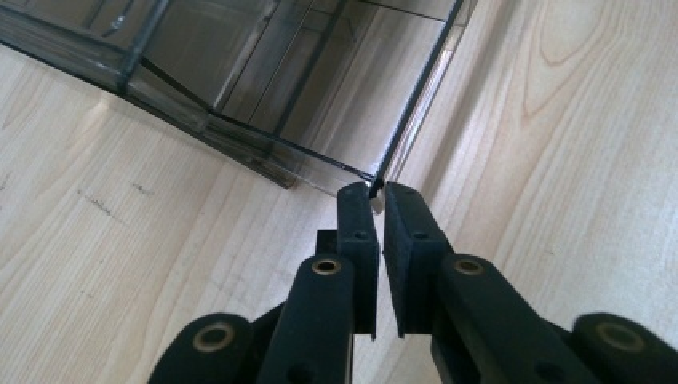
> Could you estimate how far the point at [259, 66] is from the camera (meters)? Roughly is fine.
Around 0.19 m.
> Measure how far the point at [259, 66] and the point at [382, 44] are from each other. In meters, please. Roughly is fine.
Around 0.07 m.
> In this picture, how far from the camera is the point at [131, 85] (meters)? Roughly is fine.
Around 0.08 m.
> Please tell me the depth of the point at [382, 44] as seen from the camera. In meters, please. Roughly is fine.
Around 0.18 m.
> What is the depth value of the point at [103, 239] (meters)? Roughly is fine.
Around 0.19 m.
